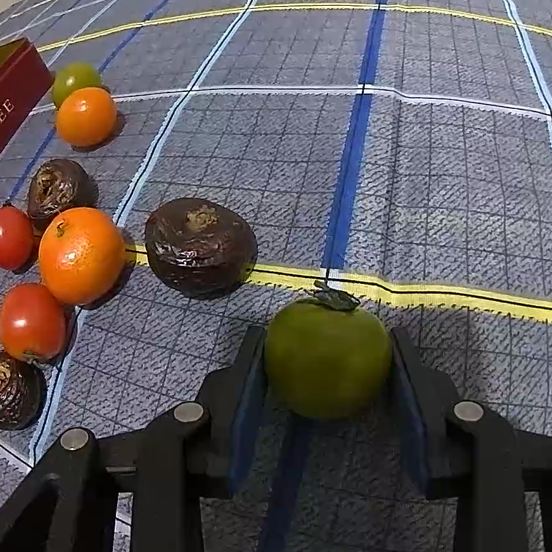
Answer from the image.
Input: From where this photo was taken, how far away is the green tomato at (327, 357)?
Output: That's 10 centimeters.
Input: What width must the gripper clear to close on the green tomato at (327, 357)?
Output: Close to 4 centimeters.
